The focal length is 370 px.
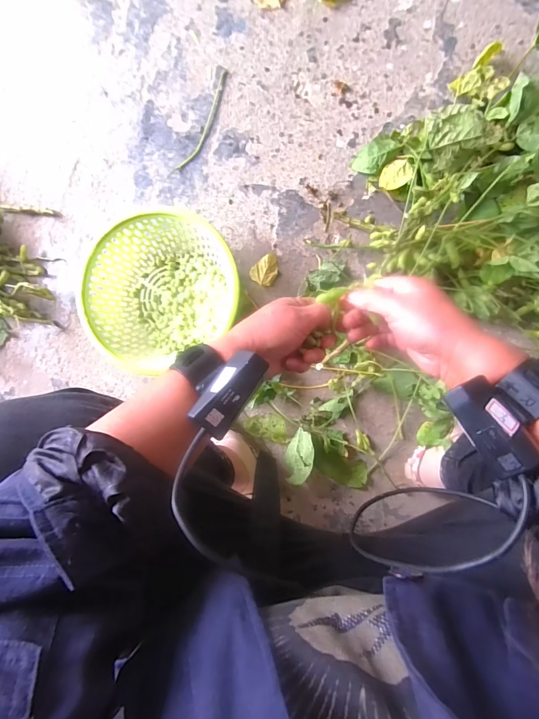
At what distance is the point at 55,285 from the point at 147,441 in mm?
623

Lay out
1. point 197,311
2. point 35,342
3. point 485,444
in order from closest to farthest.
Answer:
point 485,444 → point 197,311 → point 35,342

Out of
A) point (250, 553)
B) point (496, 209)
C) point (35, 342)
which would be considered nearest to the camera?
point (250, 553)

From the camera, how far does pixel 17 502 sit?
24.7cm

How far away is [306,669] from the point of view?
7.46 inches

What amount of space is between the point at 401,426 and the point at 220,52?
779 millimetres

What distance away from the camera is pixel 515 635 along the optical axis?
0.19 meters

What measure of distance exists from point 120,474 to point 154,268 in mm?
552

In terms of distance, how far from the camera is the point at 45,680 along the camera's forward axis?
0.17 meters

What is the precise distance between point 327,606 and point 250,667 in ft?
0.21

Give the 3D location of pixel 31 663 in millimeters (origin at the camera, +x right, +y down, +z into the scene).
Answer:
(-112, 143, 175)

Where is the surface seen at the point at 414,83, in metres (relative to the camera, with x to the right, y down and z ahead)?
(0.261, -0.495, 0.667)

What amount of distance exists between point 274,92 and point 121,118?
306 mm

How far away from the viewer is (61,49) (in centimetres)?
75.7

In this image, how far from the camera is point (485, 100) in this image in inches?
23.92

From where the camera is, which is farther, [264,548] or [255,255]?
[255,255]

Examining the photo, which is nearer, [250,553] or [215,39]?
[250,553]

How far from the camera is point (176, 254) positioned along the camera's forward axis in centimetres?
71.9

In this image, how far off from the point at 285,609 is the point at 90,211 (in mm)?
775

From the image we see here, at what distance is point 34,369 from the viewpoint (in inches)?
30.08

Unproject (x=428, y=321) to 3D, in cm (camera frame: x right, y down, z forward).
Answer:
(13.3, -3.2, 31.2)

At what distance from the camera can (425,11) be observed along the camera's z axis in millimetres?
662

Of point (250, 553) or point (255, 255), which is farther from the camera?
point (255, 255)
